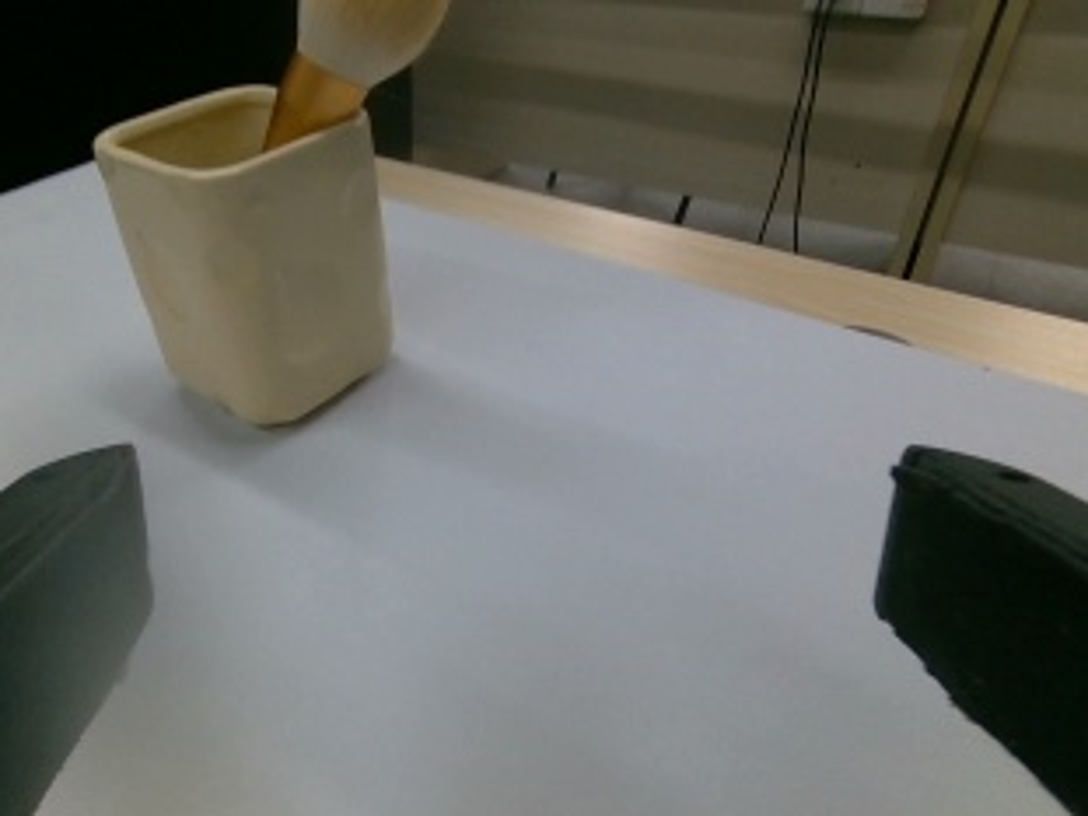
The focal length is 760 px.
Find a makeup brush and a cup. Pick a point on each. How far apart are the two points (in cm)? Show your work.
Makeup brush: pixel (365, 36), depth ≈ 24.1 cm
Cup: pixel (250, 225), depth ≈ 25.0 cm
Difference across the image ≈ 7.0 cm
Depth difference = 25.0 − 24.1 = 0.9 cm
Total distance = √(difference across the image² + depth difference²) = √(7.0² + 0.9²) = 7.1 cm
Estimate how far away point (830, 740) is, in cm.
19.3
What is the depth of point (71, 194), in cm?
52.9
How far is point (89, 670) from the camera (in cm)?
7.5
